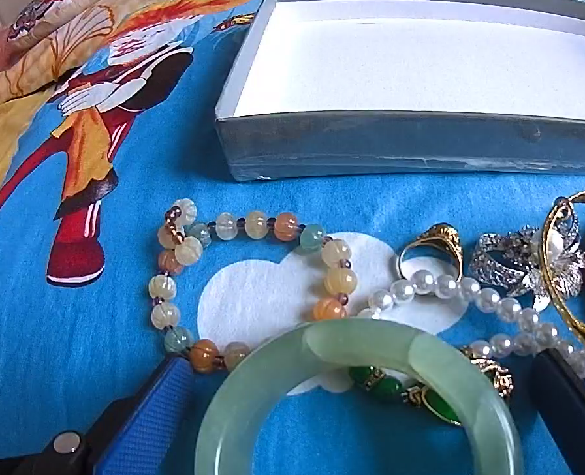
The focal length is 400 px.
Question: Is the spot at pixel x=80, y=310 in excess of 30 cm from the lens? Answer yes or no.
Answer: no

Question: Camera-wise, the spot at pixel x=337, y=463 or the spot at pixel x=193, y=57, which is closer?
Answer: the spot at pixel x=337, y=463

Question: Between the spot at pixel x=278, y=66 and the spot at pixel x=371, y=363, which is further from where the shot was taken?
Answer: the spot at pixel x=278, y=66

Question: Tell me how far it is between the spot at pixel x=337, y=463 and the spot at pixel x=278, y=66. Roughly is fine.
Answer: 20 cm

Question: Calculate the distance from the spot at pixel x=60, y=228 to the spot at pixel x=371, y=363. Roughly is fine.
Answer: 16 cm

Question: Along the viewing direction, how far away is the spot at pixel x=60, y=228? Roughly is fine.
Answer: 17 cm

